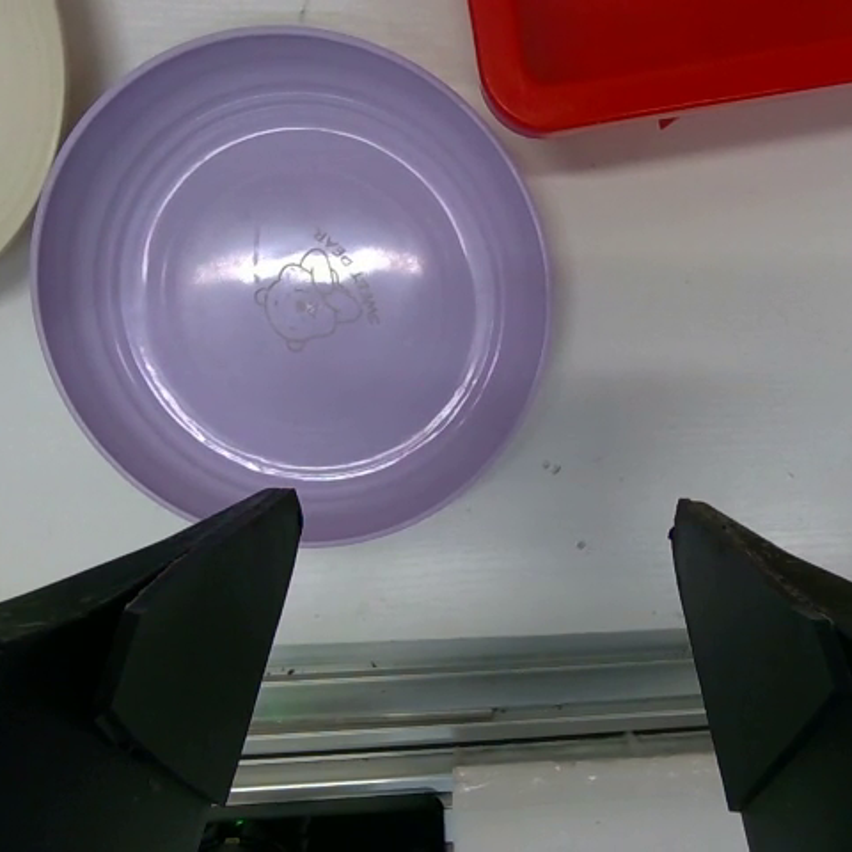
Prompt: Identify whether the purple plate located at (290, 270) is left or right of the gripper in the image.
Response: left

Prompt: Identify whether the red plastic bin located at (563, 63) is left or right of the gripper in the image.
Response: right

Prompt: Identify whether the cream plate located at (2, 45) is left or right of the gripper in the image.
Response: left

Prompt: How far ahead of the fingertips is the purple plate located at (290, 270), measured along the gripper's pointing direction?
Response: 15.2cm

